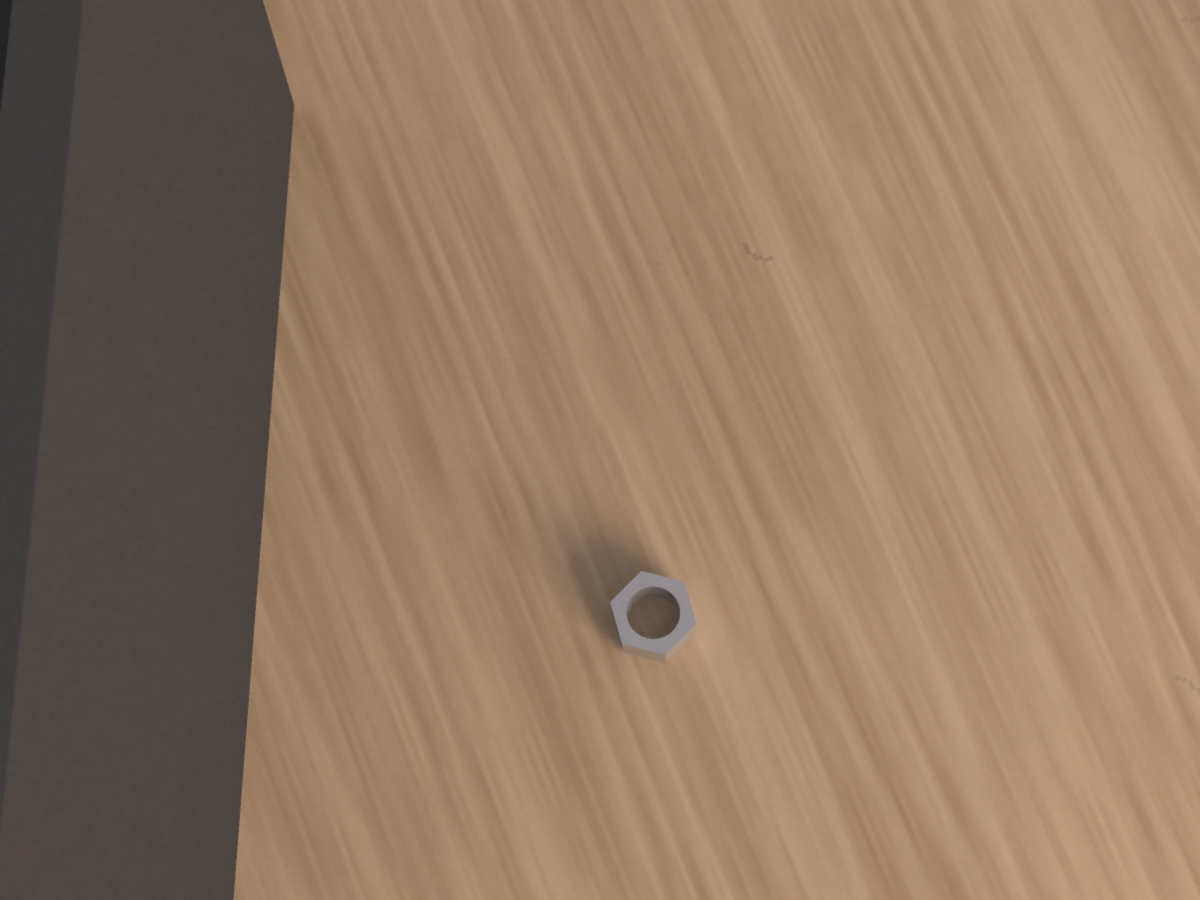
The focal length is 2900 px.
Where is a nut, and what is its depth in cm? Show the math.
Position in the image: (659, 589)
Edges: (640, 572), (666, 661)
Apparent size = sqrt((666 - 640)**2 + (661 - 572)**2) = 93 px
Physical size ~ 1.5 cm
Depth = focal length * physical size / apparent size = 2900 * 1.5 / 93 = 46.8 cm
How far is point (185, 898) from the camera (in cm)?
42.8
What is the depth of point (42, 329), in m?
0.324
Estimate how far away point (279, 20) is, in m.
0.519
